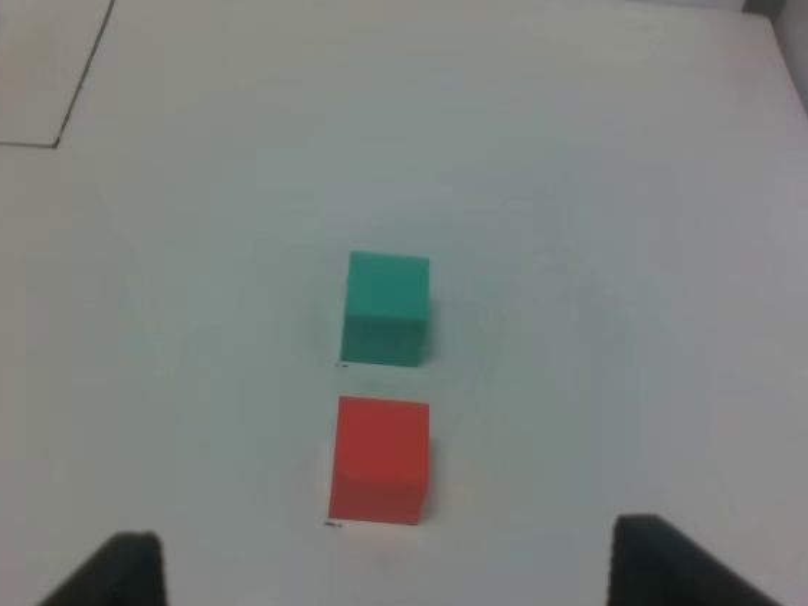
<question>With the red block near (382, 433) as the fixed target, is the teal cube near (385, 326) moved down or up in the image?</question>
<answer>down</answer>
<question>Is a finger opening of 6 cm too small for the red block near (382, 433)?</question>
<answer>No</answer>
<question>Is the teal cube near (385, 326) narrow enough relative to a 2 cm gripper opening?</question>
<answer>No</answer>
